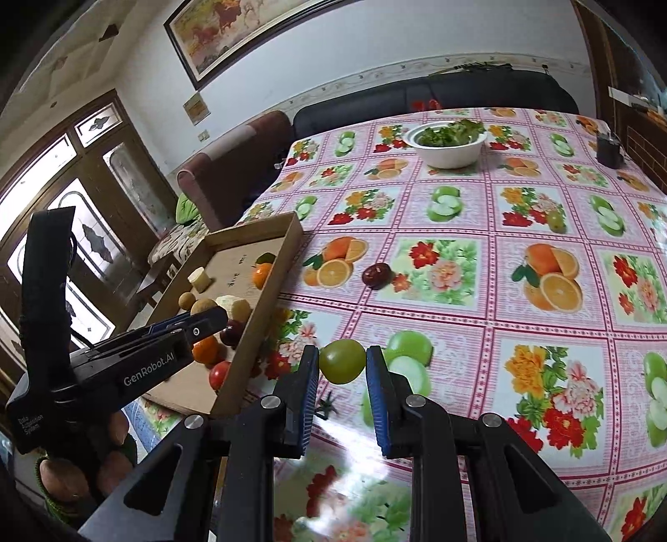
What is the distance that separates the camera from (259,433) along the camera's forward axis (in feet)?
0.211

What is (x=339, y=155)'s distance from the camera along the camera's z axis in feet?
1.768

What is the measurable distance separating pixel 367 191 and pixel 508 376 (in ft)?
1.140

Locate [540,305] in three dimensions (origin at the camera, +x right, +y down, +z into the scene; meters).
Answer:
(0.174, 0.016, 0.174)

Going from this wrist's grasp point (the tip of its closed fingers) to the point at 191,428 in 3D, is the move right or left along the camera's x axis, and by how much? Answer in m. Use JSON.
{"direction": "left", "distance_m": 0.047}

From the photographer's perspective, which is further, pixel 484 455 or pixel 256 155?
pixel 256 155

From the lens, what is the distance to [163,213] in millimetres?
2670

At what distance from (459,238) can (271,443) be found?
271mm

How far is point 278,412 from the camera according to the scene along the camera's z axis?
0.075 metres

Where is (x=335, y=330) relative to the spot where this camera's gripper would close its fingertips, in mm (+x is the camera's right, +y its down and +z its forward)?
(-6, 5, 111)

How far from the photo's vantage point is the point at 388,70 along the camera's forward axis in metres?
1.204

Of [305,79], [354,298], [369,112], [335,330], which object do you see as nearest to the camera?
[335,330]

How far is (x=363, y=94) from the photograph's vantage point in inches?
50.16

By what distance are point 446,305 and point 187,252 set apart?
2.006m

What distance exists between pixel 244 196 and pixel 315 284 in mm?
1420

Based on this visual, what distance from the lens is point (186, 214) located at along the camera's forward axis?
2.193m

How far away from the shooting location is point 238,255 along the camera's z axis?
401 millimetres

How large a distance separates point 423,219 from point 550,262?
0.167 metres

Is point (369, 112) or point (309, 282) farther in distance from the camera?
point (369, 112)

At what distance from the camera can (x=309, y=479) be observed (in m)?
0.146

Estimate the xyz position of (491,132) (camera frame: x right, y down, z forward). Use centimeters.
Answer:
(30.9, -31.6, 38.9)

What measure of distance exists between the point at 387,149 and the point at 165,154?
3.290 metres

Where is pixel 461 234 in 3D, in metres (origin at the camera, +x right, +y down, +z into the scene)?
(0.139, -0.061, 0.267)

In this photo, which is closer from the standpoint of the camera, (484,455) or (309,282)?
(484,455)

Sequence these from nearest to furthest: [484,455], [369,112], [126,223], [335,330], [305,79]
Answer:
[484,455], [335,330], [369,112], [305,79], [126,223]

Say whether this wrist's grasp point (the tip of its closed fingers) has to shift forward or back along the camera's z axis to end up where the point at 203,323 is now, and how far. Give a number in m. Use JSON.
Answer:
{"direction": "forward", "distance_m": 0.029}

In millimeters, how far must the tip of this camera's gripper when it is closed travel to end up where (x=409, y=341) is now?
95
